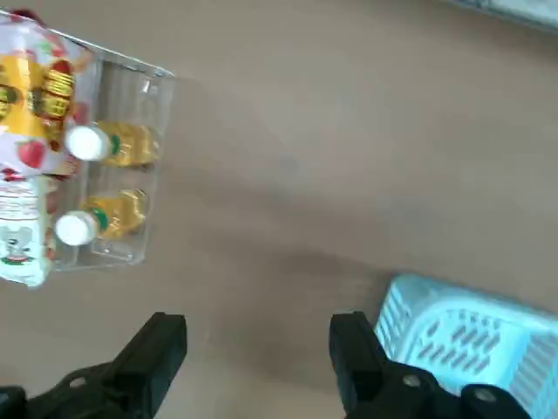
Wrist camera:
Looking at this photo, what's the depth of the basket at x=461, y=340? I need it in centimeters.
60.2

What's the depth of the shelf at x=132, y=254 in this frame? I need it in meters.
0.575

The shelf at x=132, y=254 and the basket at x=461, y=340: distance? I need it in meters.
0.602

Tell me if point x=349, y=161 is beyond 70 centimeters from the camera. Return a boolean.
False

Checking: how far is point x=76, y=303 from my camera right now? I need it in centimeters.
59.3

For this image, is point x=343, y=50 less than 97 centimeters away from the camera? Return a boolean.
True

